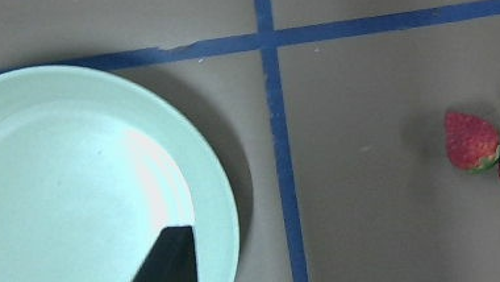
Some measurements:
Drag the strawberry @ (473,139) horizontally toward the nearest side edge of the frame. Which of its sides is at the back, left or right?
Left
Which side should I shove the strawberry @ (473,139) from, right or left, so it slides out of the frame across the more distant side edge?
Right
